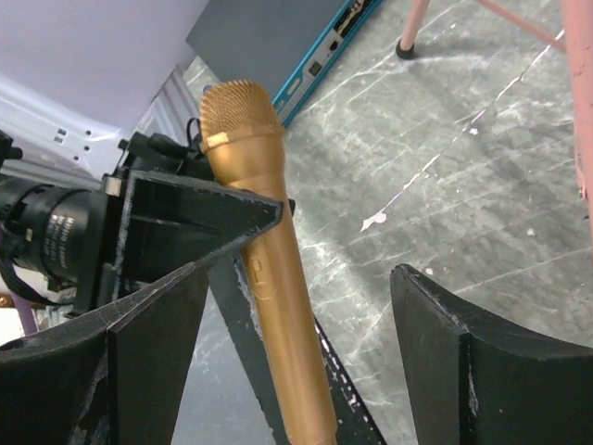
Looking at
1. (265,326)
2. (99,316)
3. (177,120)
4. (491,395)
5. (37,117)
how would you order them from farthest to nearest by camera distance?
(177,120) → (37,117) → (265,326) → (99,316) → (491,395)

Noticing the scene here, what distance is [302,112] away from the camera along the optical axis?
0.537 m

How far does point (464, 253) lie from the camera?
364mm

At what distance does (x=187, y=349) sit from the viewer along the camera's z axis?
0.129 metres

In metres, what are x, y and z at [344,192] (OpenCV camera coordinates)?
(0.056, -0.035, 0.466)

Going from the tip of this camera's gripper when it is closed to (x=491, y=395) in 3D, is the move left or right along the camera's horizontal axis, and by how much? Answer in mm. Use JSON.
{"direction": "right", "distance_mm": 31}

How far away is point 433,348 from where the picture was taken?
0.096m

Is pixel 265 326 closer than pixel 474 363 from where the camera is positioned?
No

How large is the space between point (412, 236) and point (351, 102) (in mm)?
189

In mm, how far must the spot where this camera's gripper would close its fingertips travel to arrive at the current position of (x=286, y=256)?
80

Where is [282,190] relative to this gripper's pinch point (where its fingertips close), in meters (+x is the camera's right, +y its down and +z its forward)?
(-0.009, -0.036, 0.077)

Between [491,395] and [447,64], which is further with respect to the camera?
[447,64]

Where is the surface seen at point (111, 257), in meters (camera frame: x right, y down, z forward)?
(-0.103, 0.019, 0.229)

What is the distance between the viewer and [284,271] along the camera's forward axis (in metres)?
0.227

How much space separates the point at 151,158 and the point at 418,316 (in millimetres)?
462

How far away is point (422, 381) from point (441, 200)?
309 millimetres

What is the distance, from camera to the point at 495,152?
365mm

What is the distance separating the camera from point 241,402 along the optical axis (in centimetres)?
49.2

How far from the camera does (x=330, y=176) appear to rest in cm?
48.4

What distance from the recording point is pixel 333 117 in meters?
0.501

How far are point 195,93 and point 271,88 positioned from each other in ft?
0.808

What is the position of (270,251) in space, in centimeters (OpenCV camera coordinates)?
(-1.4, 1.6, 22.6)

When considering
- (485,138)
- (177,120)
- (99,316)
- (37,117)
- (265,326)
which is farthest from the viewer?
(177,120)

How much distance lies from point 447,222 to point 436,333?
0.310 m

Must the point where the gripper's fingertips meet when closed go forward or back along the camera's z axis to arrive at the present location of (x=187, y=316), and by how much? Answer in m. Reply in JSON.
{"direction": "back", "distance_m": 0.020}

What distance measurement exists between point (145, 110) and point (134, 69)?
0.298ft

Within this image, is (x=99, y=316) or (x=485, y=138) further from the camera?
(x=485, y=138)
